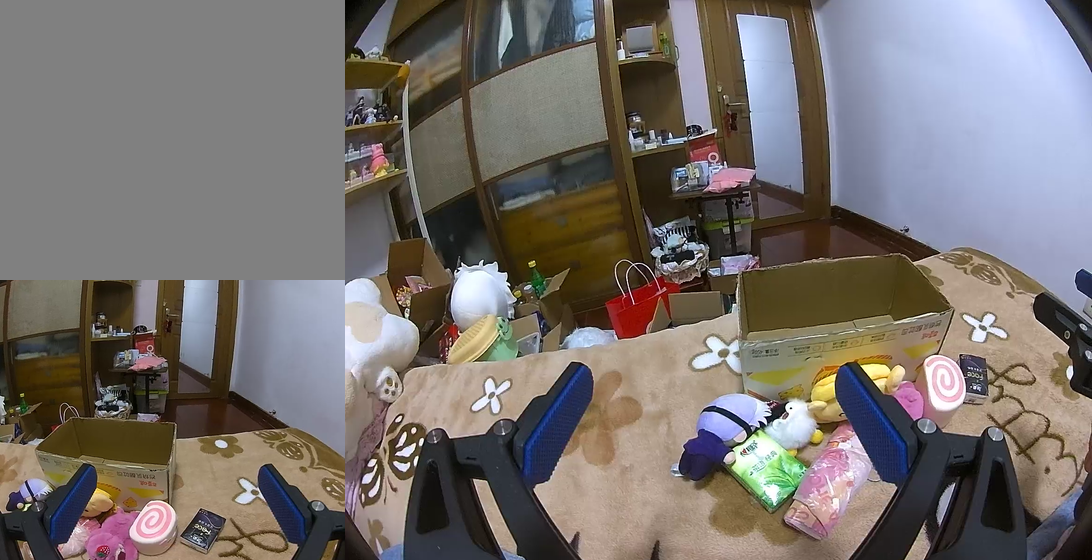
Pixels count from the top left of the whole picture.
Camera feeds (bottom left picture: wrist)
**Question:** What depth would a depth sensor at the camera report for the dark tissue pack at pixel x=203, y=530?
(1) 406 mm
(2) 244 mm
(3) 676 mm
**Answer:** (2)

**Question:** Let me know the depth of the magenta plush at pixel x=113, y=540.
(1) 24 mm
(2) 50 mm
(3) 211 mm
(4) 102 mm
**Answer:** (3)

**Question:** Work out how far the yellow plush at pixel x=99, y=503 is from the camera's viewpoint.
(1) 495 mm
(2) 104 mm
(3) 227 mm
(4) 48 mm
**Answer:** (3)

**Question:** Tell me the distance from the viewpoint to the spot at x=46, y=545.
(1) 23 mm
(2) 44 mm
(3) 84 mm
**Answer:** (2)

**Question:** Which is farther out, the spot at x=31, y=454 or the purple-haired doll at pixel x=28, y=494?
(1) the spot at x=31, y=454
(2) the purple-haired doll at pixel x=28, y=494
**Answer:** (1)

**Question:** Need depth of the spot at x=46, y=472 from the camera.
(1) 617 mm
(2) 284 mm
**Answer:** (2)

**Question:** Using depth, how far is the pink swirl roll cushion at pixel x=153, y=528 from the spot at x=206, y=529?
(1) 49 mm
(2) 78 mm
**Answer:** (2)

**Question:** For this image, is the camera closer to the spot at x=283, y=512 or not, when compared with the pink swirl roll cushion at pixel x=153, y=528?
(1) No
(2) Yes
**Answer:** (2)

